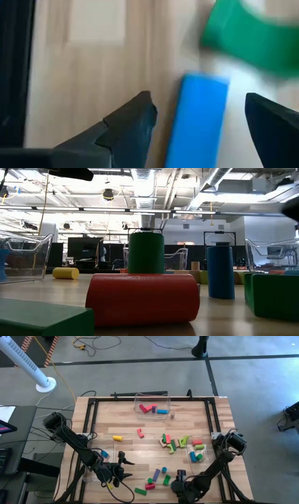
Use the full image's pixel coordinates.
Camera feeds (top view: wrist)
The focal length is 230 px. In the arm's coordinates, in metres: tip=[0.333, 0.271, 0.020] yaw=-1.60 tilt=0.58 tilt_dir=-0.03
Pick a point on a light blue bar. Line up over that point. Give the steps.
Light blue bar: pixel (196, 127)
Going straight down, the gripper lands at: (200, 101)
Offset right in the picture ≈ -0.002 m
Offset up in the picture ≈ -0.013 m
Picture right, in the arm's axes = (cos(yaw), sin(yaw)) = (cos(-1.60), sin(-1.60)) = (-0.029, -1.000)
Picture up, in the arm's axes = (-sin(yaw), cos(yaw)) = (1.000, -0.029)
Move = offset right · picture right + offset up · picture up = -0.002 · (-0.029, -1.000) + (-0.013) · (1.000, -0.029) = (-0.013, 0.002) m
Goal = tip + move = (0.333, 0.271) + (-0.013, 0.002) = (0.320, 0.273) m
Distance to move = √((-0.013)² + 0.002²) = 0.013 m
Already lined up (within 0.02 m)? 0.013 < 0.02, so yes
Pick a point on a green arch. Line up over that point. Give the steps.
Green arch: pixel (265, 40)
Going straight down, the gripper lands at: (200, 101)
Offset right in the picture ≈ 0.036 m
Offset up in the picture ≈ 0.034 m
Picture right, in the arm's axes = (cos(yaw), sin(yaw)) = (cos(-1.60), sin(-1.60)) = (-0.029, -1.000)
Picture up, in the arm's axes = (-sin(yaw), cos(yaw)) = (1.000, -0.029)
Move = offset right · picture right + offset up · picture up = 0.036 · (-0.029, -1.000) + 0.034 · (1.000, -0.029) = (0.033, -0.037) m
Goal = tip + move = (0.333, 0.271) + (0.033, -0.037) = (0.366, 0.234) m
Distance to move = √(0.033² + (-0.037)²) = 0.050 m
Already lined up (within 0.02 m)? 0.050 ≥ 0.02, so no
